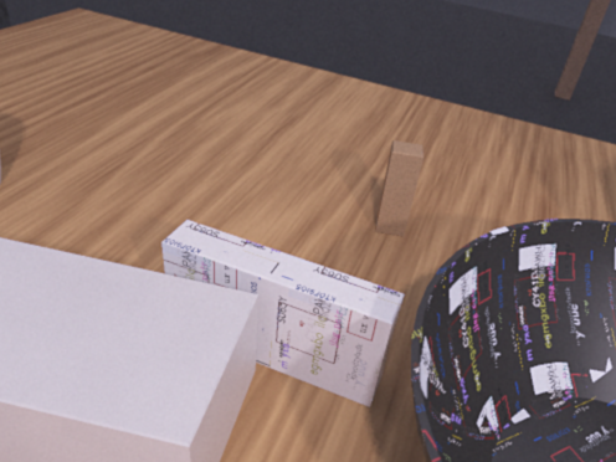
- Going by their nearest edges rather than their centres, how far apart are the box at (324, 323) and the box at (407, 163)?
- ~12.4 cm
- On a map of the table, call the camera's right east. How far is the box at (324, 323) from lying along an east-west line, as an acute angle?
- ~23°
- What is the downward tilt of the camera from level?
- ~37°
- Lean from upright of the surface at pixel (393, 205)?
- ~0°
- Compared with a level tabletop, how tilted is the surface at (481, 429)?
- ~49°
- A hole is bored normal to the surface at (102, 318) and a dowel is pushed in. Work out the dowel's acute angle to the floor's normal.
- ~0°
